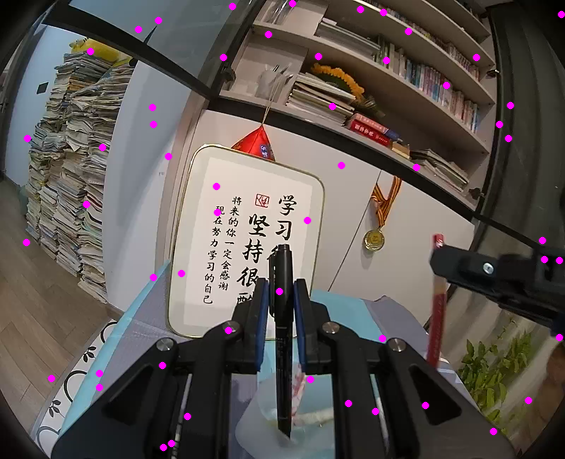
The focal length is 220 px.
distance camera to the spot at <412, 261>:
63.4 cm
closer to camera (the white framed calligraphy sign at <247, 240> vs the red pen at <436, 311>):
The red pen
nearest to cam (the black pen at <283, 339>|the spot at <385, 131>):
The black pen at <283, 339>
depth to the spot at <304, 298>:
9.8 cm
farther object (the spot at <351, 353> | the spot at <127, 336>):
The spot at <127, 336>
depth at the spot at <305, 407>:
18.2 cm
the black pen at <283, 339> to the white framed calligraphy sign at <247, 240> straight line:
16.9 cm
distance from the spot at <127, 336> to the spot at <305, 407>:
22.0 cm
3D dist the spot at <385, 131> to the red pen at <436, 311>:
57.7 cm
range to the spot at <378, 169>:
54.2 cm
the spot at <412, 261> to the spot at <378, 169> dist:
33.6 cm
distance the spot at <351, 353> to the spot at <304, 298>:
3.9 cm
